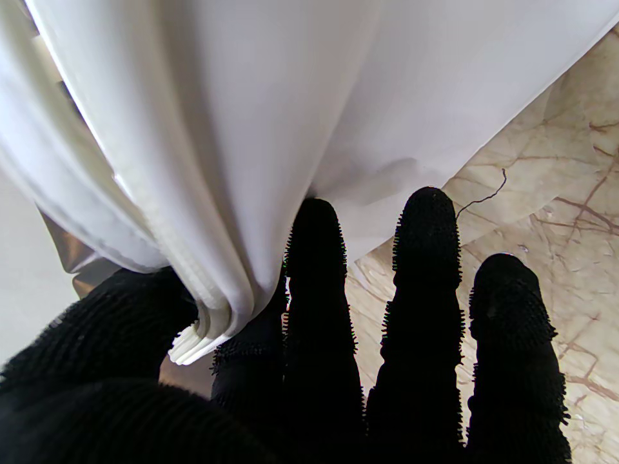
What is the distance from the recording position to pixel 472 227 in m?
0.170

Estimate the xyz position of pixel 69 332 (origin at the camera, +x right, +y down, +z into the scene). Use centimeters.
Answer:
(-4.6, 1.9, 6.9)

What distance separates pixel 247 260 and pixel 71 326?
1.58 inches

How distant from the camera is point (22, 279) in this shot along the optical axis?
0.487m

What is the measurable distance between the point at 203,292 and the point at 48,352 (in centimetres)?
3.2

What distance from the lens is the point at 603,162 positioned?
0.113 meters

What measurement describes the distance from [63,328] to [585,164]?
0.157 meters

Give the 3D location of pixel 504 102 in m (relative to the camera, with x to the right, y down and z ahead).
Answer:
(0.070, -0.046, 0.123)

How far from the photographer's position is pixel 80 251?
0.527 m

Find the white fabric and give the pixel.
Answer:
(217,128)

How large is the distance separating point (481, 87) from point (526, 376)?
0.092 m

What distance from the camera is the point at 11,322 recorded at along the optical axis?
44.8 centimetres

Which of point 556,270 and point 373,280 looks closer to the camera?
point 556,270

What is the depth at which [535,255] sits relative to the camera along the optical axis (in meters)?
0.149

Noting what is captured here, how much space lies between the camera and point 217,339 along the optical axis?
0.336 feet

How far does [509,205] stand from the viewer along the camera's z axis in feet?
0.486

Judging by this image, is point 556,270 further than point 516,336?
Yes

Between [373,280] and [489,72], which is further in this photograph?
[373,280]
